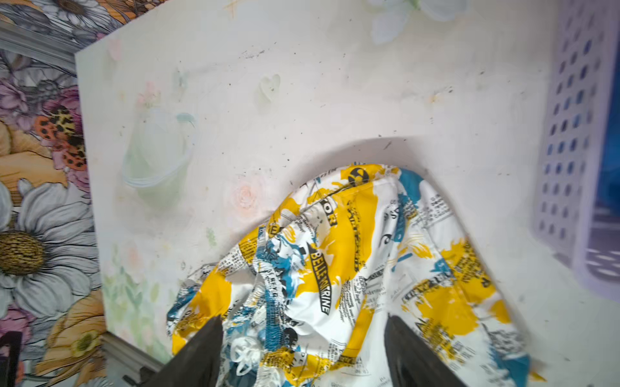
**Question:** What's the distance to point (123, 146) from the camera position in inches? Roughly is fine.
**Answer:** 19 inches

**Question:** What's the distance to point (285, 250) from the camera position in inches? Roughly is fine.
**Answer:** 10 inches

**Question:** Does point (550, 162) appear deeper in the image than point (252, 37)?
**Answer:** no

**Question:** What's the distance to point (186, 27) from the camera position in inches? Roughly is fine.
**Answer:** 14 inches

